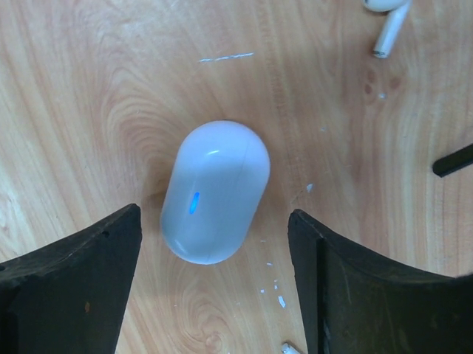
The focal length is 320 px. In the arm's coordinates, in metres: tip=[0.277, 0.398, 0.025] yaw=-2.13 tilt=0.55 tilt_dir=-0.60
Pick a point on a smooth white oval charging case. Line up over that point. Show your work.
Smooth white oval charging case: pixel (219, 175)
Going straight down, the gripper lands at: (214, 213)
Offset right in the image ~ 0.003 m
Offset up in the image ~ 0.025 m
Image right, in the arm's axes = (cos(yaw), sin(yaw)) = (cos(-2.13), sin(-2.13)) = (-0.531, -0.848)
Image up, in the arm's axes = (-sin(yaw), cos(yaw)) = (0.848, -0.531)
Move = offset right * image right + offset up * image up = 0.003 * (-0.531, -0.848) + 0.025 * (0.848, -0.531) = (0.020, -0.016) m
Goal = tip + move = (0.277, 0.398) + (0.020, -0.016) = (0.297, 0.382) m
Length of the move = sqrt(0.020**2 + (-0.016)**2) = 0.026 m
Lined up to begin with (within 0.02 m)? 0.026 >= 0.02, so no
